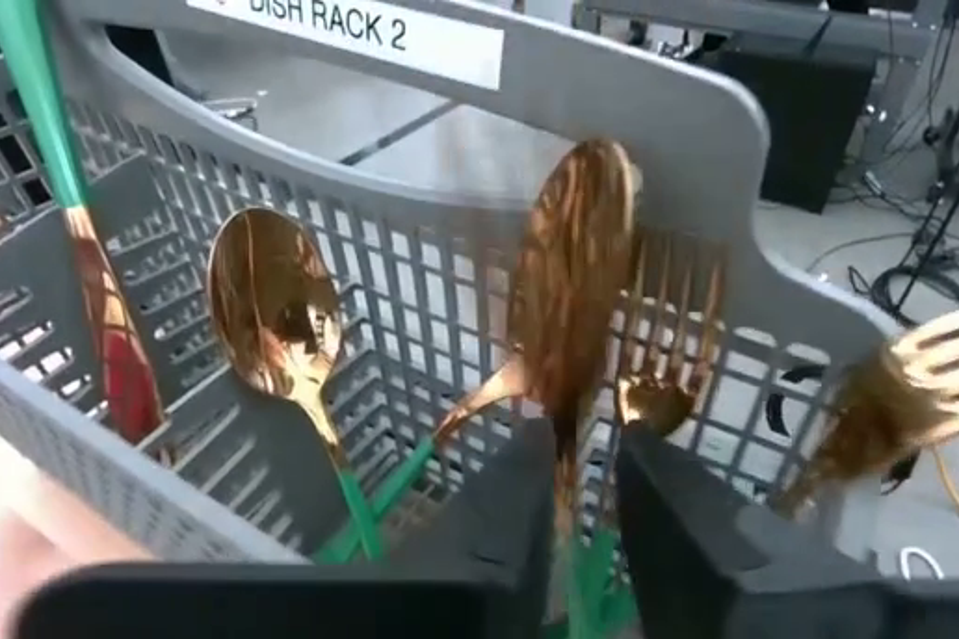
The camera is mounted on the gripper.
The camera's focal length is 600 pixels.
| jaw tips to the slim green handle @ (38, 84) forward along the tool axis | 11 centimetres |
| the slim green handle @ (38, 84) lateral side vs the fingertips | left |
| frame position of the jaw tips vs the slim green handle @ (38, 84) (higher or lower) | lower |
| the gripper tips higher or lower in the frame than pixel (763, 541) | higher |
